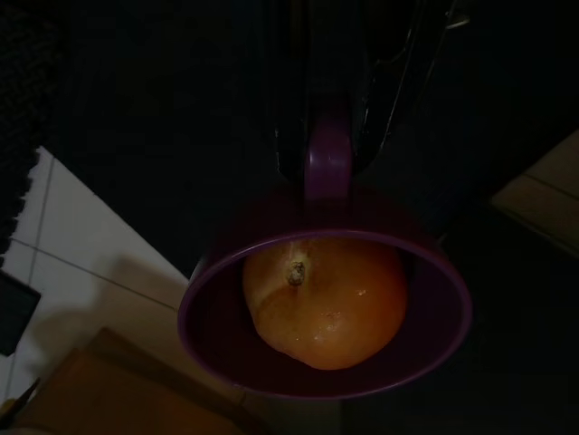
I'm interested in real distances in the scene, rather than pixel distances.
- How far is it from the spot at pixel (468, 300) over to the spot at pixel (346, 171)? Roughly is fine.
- Best guess: 6 centimetres.
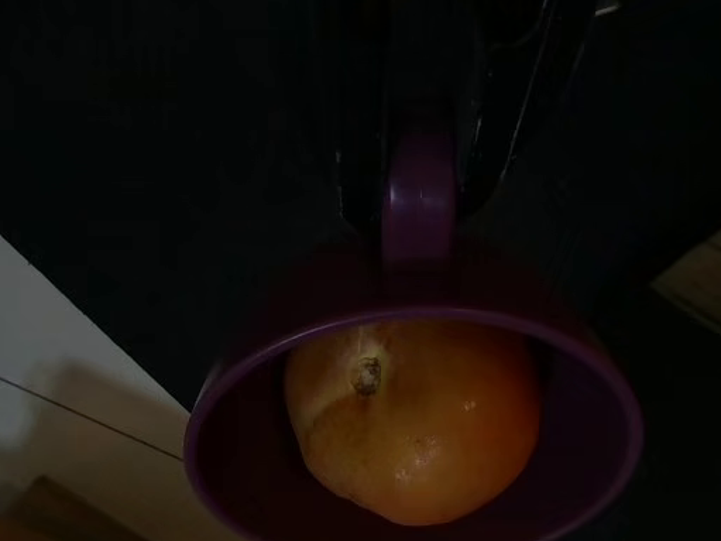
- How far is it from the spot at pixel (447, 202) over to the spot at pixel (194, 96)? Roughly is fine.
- Best guess: 41 centimetres.
